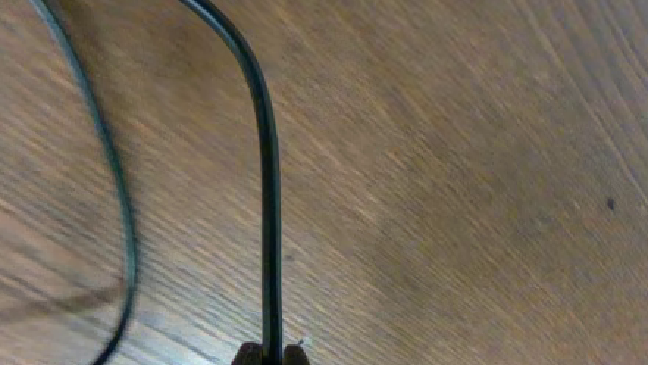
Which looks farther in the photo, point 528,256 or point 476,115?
point 528,256

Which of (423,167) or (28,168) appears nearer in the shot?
(28,168)

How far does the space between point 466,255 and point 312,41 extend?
94mm

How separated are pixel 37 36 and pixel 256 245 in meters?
0.08

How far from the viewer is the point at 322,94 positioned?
143 mm

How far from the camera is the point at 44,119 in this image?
0.12 m

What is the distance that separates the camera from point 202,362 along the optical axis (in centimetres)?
14.9

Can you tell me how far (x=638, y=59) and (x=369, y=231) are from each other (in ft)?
0.39

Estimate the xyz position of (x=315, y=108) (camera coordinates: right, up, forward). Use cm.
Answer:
(-0.3, 2.2, 14.3)

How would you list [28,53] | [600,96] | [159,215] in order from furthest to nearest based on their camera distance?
[600,96], [159,215], [28,53]

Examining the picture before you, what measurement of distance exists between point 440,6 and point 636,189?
0.382 feet

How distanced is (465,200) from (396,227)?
0.03 m

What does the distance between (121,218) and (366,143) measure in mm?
77

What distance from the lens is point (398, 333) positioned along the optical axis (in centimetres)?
17.4

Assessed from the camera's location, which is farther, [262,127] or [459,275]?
[459,275]

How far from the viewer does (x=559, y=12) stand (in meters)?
0.17

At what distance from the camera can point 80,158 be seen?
12.3 centimetres

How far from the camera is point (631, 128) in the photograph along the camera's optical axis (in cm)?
19.2

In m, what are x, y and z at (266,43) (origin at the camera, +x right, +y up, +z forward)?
(-0.016, 0.039, 0.134)

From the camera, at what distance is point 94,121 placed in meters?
0.12

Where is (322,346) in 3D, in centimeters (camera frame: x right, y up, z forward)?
(-0.1, -5.7, 16.4)

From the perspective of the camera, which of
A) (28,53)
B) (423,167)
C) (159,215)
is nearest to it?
(28,53)

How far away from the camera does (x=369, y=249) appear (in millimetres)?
162
